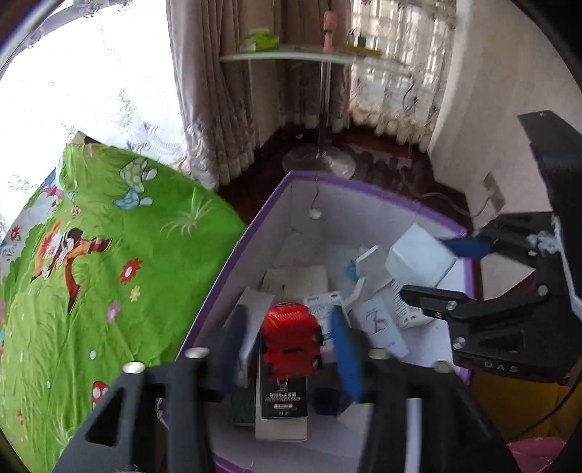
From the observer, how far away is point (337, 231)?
33.0 cm

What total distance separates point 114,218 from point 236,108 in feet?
2.802

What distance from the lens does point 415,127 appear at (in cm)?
111.8

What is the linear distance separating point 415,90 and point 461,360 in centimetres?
148.7

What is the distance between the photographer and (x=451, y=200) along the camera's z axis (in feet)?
3.623

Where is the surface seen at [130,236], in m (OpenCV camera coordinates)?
(-0.197, -0.019, 0.232)

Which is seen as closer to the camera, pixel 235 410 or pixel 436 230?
pixel 235 410

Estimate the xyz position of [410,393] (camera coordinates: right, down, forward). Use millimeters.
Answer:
(46, 52, 62)

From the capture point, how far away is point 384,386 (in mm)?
60

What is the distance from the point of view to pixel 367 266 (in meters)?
0.311

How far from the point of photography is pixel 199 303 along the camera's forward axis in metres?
0.189

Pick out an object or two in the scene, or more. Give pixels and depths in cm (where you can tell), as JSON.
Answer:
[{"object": "green cartoon-printed cloth", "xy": [91, 284]}, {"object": "purple-rimmed white cardboard storage box", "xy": [367, 189], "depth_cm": 25.7}, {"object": "black carton", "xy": [282, 400], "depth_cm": 15.6}, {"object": "small red plastic toy car", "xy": [291, 338], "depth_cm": 11.1}]

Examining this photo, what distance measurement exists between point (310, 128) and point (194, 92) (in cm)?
96.5

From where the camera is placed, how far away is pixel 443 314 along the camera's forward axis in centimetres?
10.5

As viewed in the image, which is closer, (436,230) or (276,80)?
(436,230)

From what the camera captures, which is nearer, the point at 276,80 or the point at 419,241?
the point at 419,241

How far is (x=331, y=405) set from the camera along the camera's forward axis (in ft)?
0.622

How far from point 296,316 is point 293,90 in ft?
5.005
